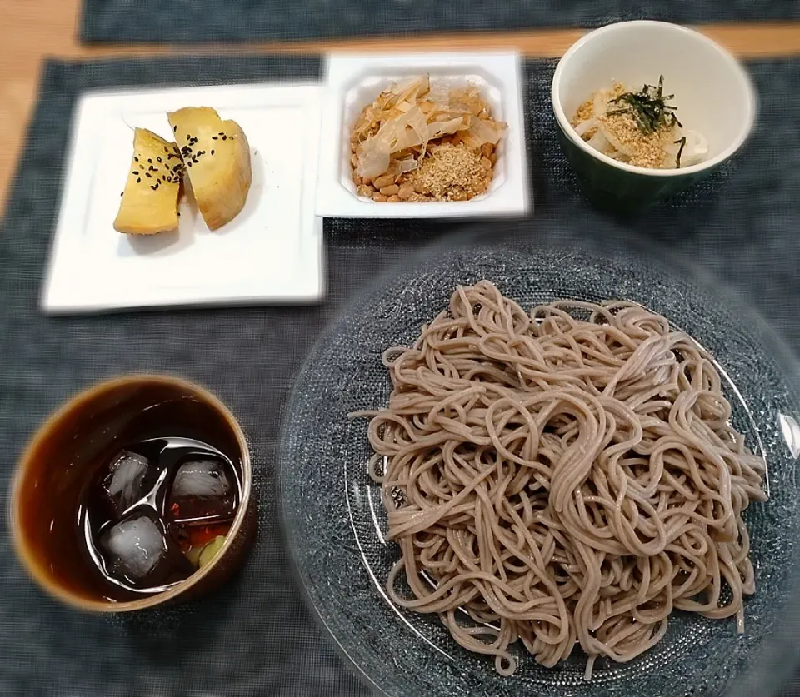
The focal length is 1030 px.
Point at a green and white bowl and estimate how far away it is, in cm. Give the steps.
Position in the image: (637, 66)
Endpoints: (560, 139), (745, 71)
Apparent span = sqrt((745 - 560)**2 + (139 - 71)**2) = 197 px
Real span ~ 9.2 cm
Distance from the camera = focal length * real span / apparent span = 1030 * 9.2 / 197 = 48.1 cm
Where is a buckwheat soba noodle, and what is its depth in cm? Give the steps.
Position in the image: (562, 477)
Endpoints: (385, 360), (742, 597)
Apparent span = sqrt((742 - 385)**2 + (597 - 360)**2) = 429 px
Real span ~ 17.3 cm
Distance from the camera = focal length * real span / apparent span = 1030 * 17.3 / 429 = 41.5 cm
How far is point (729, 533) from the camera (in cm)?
40.5
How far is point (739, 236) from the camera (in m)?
0.490
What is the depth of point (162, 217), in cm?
48.9
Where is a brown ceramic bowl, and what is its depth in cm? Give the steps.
Position in the image: (78, 464)
Endpoints: (22, 559), (222, 404)
Apparent span = sqrt((222 - 22)**2 + (559 - 404)**2) = 253 px
Real span ~ 9.8 cm
Distance from the camera = focal length * real span / apparent span = 1030 * 9.8 / 253 = 39.9 cm
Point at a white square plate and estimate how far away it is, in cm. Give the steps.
Position in the image: (193, 249)
Endpoints: (51, 251), (316, 171)
Apparent span = sqrt((316 - 51)**2 + (251 - 171)**2) = 277 px
Real span ~ 13.4 cm
Distance from the camera = focal length * real span / apparent span = 1030 * 13.4 / 277 = 49.8 cm
